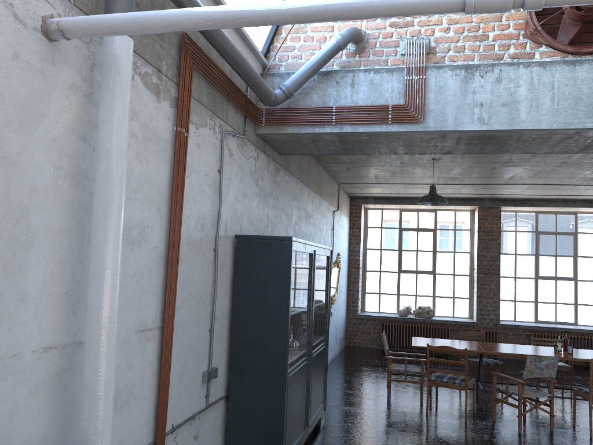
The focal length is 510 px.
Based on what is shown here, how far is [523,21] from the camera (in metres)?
5.12

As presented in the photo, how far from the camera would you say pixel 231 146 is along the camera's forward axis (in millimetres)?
4878

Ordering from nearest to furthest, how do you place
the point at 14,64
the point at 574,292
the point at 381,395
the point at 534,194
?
the point at 14,64, the point at 381,395, the point at 534,194, the point at 574,292

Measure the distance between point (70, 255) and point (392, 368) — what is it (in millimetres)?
6579

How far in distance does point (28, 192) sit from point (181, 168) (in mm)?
1492

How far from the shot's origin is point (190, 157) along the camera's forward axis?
157 inches

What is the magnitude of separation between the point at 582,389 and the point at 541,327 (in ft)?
18.7

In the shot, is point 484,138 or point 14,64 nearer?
point 14,64

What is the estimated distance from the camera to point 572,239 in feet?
42.9

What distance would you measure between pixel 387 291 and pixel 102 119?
40.0ft

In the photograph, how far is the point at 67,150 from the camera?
259 centimetres

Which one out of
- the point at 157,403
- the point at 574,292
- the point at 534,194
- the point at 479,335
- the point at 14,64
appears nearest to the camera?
the point at 14,64

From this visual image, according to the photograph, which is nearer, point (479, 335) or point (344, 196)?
point (479, 335)

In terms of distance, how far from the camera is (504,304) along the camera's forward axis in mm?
13313

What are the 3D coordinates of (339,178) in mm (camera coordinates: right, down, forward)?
(909, -933, 10820)

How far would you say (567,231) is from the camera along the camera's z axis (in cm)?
1313

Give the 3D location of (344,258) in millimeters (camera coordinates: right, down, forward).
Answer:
(1184, 897, 12726)

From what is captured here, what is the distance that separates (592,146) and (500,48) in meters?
1.47

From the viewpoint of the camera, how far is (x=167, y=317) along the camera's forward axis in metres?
3.60

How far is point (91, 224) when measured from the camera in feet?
8.42

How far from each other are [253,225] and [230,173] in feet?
2.99

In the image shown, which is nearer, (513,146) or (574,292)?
(513,146)

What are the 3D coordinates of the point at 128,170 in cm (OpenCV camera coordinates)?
(-103, -32, 314)
